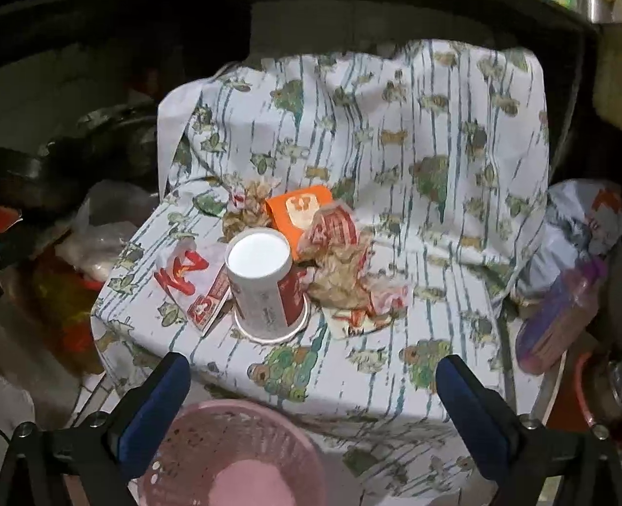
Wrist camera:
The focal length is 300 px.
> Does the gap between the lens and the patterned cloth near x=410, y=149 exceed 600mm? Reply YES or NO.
NO
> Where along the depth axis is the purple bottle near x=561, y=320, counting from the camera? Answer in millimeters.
371mm
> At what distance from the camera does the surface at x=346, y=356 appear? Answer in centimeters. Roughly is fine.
31cm
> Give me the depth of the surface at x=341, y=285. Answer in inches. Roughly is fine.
13in
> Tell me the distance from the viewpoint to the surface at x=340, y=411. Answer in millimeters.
269mm
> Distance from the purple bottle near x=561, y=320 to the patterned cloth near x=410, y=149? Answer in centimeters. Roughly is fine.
39cm
